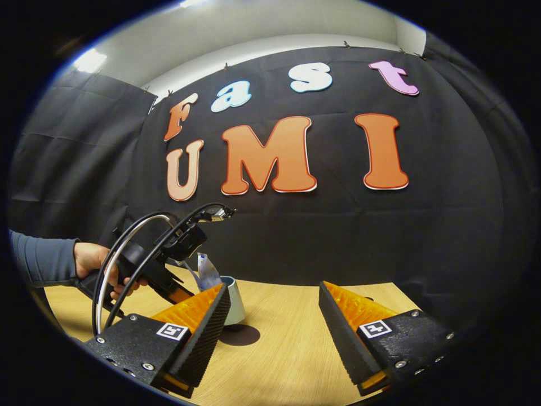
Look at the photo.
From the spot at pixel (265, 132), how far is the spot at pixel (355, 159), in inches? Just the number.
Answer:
13.0
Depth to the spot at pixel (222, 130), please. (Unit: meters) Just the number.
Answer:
0.689
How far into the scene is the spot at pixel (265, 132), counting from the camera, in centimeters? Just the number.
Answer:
61.1
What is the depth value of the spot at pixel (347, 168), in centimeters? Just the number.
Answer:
51.1
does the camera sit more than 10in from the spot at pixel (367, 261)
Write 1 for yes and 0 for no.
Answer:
1
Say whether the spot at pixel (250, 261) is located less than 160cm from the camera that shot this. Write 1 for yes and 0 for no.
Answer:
1
